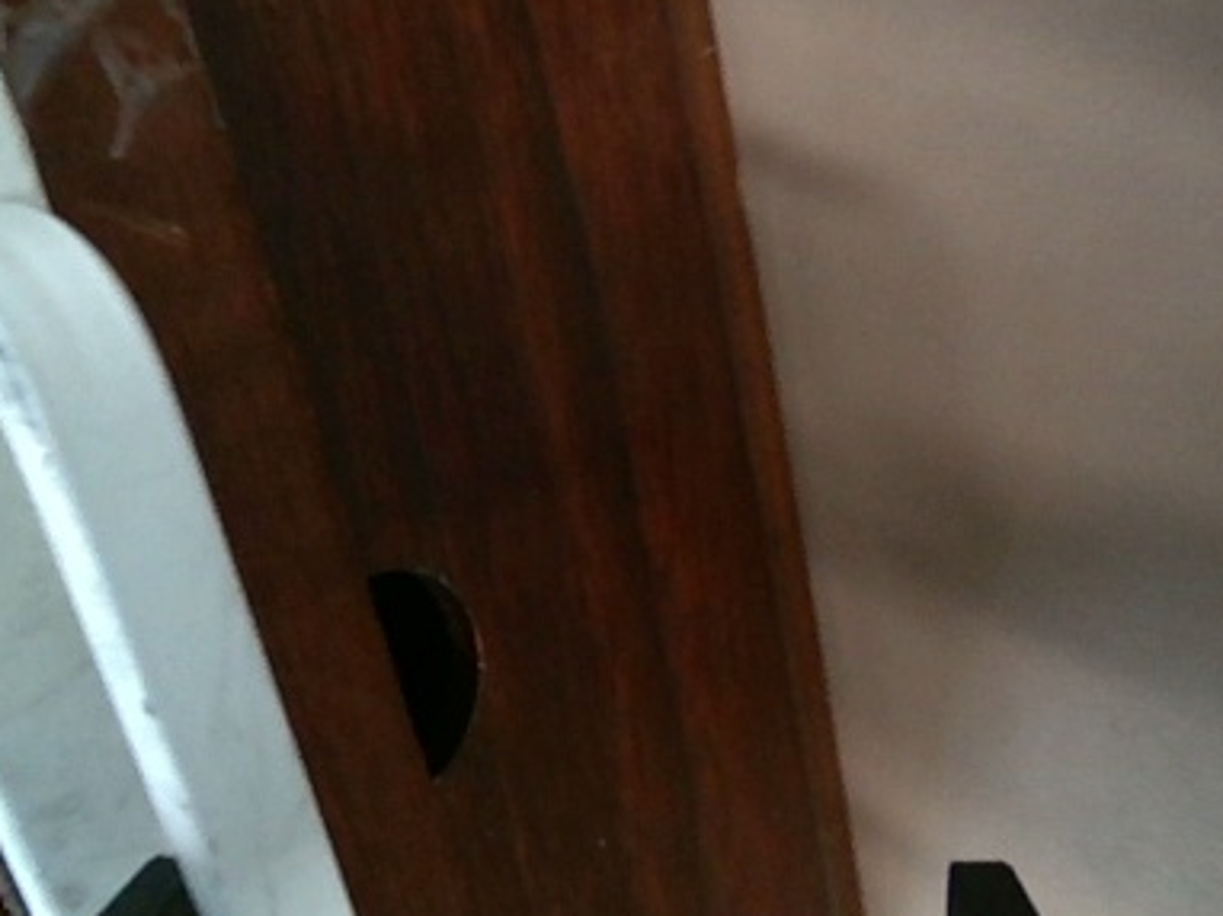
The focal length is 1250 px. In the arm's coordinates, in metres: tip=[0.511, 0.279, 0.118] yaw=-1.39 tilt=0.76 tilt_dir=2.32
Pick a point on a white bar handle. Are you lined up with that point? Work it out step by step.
White bar handle: at (52, 629)
Where the gripper would land, going straight down: (993, 421)
Error right in the image: about -0.041 m
Error up in the image: about 0.038 m (measured in the arm's xy plane; from this camera angle, the point appears below the landing spot)
Image right, in the arm's axes = (cos(yaw), sin(yaw)) = (cos(-1.39), sin(-1.39)) = (0.180, -0.984)
Image up, in the arm's axes = (-sin(yaw), cos(yaw)) = (0.984, 0.180)
Move = error right * image right + error up * image up = -0.041 * (0.180, -0.984) + 0.038 * (0.984, 0.180) = (0.030, 0.047) m
Target = tip + move = (0.511, 0.279) + (0.030, 0.047) = (0.541, 0.326) m
Length of the move = sqrt(0.030^2 + 0.047^2) = 0.056 m
Lined up (within 0.02 m)? 0.056 >= 0.02, so no
